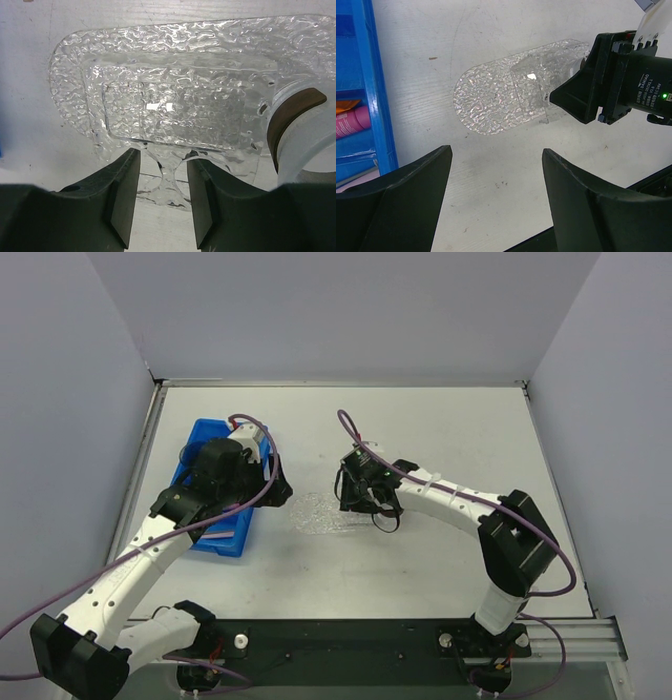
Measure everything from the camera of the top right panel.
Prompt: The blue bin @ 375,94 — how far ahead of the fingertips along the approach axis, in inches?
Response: 3.2

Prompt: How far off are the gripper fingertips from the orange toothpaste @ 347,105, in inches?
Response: 8.5

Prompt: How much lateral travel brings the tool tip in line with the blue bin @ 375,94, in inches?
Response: left: 5.2

